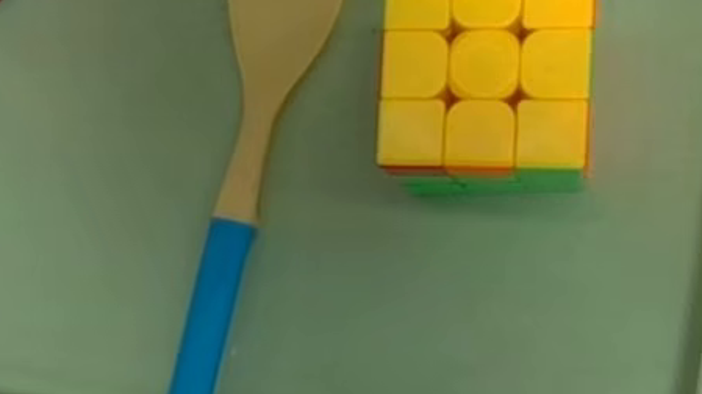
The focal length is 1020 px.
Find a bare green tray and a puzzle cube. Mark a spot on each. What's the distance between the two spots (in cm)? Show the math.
Bare green tray: pixel (468, 344), depth ≈ 32.5 cm
Puzzle cube: pixel (490, 21), depth ≈ 26.9 cm
Difference in the image plane ≈ 8.7 cm
Depth difference = 32.5 - 26.9 = 5.6 cm
Distance = √(difference in the image plane² + depth difference²) = √(8.7² + 5.6²) = 10.3 cm
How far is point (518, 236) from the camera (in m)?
0.321
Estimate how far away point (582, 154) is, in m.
0.264
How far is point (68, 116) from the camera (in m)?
0.361
